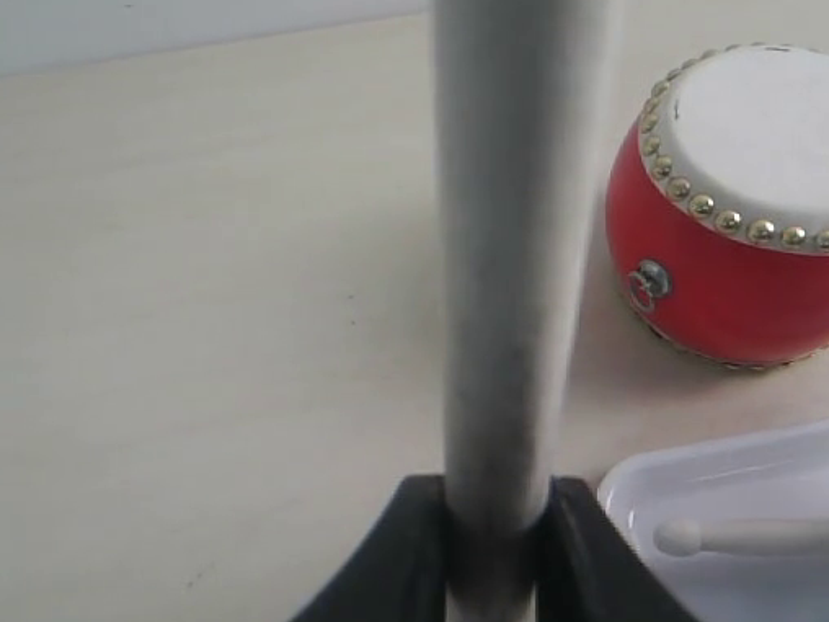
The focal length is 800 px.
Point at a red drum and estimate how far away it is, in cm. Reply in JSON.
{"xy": [774, 177], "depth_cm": 33.5}
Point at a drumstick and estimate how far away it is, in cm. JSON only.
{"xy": [679, 536], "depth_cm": 35.1}
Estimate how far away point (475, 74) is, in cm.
6.0
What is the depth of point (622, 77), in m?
0.55
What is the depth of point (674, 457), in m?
0.36
